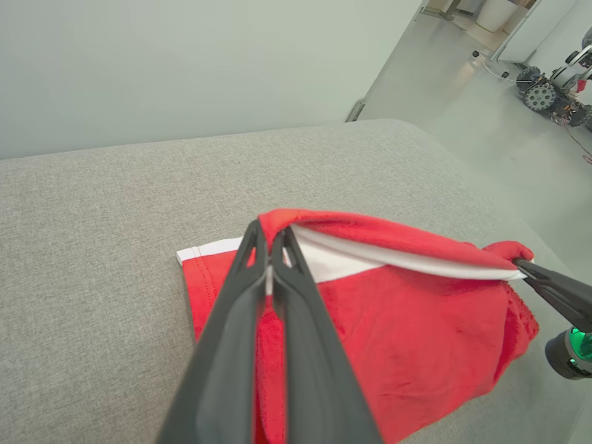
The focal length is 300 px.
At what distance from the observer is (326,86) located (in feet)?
2.48

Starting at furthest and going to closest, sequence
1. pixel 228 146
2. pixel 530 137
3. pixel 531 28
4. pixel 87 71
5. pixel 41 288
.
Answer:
1. pixel 531 28
2. pixel 530 137
3. pixel 87 71
4. pixel 228 146
5. pixel 41 288

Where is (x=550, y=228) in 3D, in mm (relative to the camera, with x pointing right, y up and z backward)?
(1168, -29, -1488)

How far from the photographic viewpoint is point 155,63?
0.48 metres

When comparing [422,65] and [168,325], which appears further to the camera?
[422,65]

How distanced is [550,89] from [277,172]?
2841mm

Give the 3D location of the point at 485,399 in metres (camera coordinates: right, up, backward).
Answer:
(0.162, -0.154, -0.276)

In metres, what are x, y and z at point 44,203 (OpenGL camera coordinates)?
(-0.202, 0.014, -0.216)

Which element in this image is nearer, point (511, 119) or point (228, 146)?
point (228, 146)

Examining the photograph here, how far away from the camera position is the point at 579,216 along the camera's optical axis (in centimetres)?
168.8

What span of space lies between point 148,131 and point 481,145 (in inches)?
71.43

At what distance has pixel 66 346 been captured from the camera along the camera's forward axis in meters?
0.17

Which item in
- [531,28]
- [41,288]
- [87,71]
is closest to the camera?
[41,288]

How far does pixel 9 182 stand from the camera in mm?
217

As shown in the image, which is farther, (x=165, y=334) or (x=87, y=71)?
(x=87, y=71)

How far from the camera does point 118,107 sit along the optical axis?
510 millimetres

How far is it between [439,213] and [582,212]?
1875 millimetres

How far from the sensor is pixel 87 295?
0.19m

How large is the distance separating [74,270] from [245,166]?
0.643 ft

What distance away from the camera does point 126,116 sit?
0.53 m

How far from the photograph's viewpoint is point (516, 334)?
10.66 inches

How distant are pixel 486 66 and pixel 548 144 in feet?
3.43

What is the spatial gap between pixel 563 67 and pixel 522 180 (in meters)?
1.24
